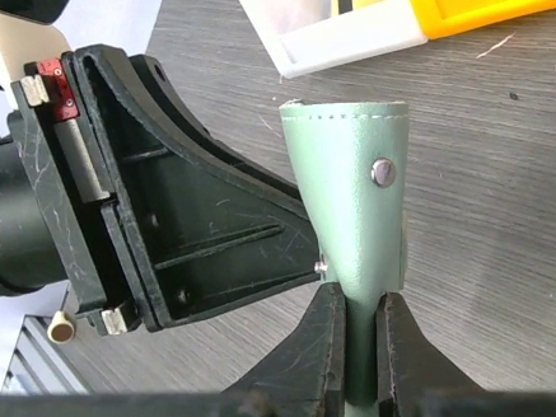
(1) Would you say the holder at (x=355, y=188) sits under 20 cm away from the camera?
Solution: yes
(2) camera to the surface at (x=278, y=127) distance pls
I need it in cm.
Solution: 43.6 cm, roughly.
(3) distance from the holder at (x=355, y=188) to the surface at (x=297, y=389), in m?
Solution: It comes to 0.056 m.
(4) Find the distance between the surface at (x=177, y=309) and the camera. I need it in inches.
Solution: Approximately 8.3 in.
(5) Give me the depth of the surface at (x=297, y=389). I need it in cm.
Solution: Around 8.0 cm.
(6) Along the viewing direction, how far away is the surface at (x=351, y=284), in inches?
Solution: 5.0 in or so.
